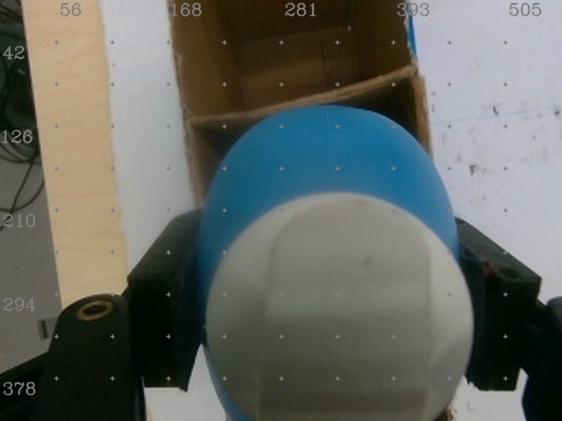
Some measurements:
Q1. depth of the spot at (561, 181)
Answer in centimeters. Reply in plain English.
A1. About 30.0 centimetres.

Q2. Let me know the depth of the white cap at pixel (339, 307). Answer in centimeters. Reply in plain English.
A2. It's 5.7 centimetres away.

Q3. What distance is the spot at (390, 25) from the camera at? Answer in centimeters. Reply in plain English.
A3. About 18.0 centimetres.

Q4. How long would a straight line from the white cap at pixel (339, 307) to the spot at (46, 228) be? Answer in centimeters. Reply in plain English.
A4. Just about 125.3 centimetres.

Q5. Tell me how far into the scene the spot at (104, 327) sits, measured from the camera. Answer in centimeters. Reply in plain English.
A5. Close to 6.3 centimetres.

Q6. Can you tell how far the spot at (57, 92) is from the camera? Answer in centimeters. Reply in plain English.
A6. 36.9 centimetres.

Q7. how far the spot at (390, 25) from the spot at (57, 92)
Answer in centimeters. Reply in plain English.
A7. About 33.1 centimetres apart.

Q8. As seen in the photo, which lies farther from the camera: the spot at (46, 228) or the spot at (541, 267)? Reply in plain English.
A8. The farther one is the spot at (46, 228).

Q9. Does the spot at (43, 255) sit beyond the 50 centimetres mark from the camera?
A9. yes

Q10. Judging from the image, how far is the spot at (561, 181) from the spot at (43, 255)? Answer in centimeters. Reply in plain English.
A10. They're about 123.2 centimetres apart.

